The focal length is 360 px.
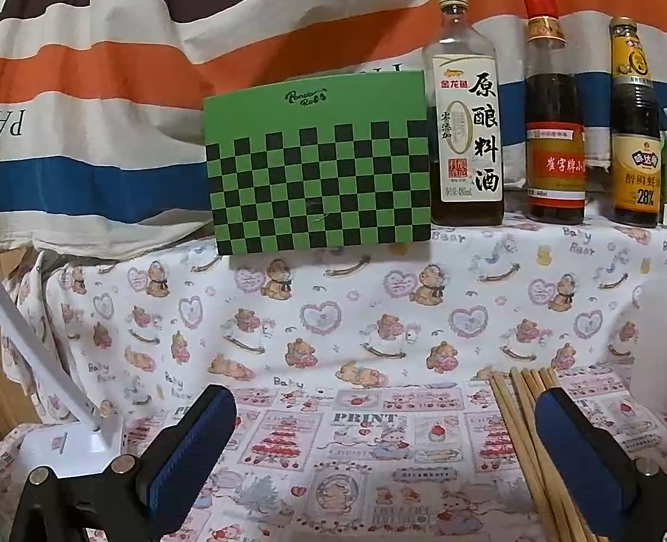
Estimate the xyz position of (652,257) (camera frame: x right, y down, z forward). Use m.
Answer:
(0.320, -0.018, 0.250)

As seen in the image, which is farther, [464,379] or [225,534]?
[464,379]

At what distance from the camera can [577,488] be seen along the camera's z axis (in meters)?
0.06

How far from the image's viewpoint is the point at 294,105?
242 millimetres

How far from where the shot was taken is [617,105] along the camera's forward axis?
255 mm

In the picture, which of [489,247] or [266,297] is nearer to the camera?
[489,247]

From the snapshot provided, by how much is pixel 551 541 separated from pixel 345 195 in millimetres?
269

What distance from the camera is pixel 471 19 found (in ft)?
0.91

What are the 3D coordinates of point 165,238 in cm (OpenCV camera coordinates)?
(-18.3, -3.5, 35.3)

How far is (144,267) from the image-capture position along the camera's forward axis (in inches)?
12.70

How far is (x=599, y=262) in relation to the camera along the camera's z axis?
0.26 m

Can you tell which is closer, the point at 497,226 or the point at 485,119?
the point at 485,119

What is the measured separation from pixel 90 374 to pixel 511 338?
472 mm

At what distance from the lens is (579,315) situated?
0.924 feet

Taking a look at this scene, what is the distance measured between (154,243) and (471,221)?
1.055ft

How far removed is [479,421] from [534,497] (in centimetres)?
9.2

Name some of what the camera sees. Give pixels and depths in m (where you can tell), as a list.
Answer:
- green checkered box (319, 163): 0.253 m
- white desk lamp (67, 451)

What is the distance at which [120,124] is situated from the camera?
292mm
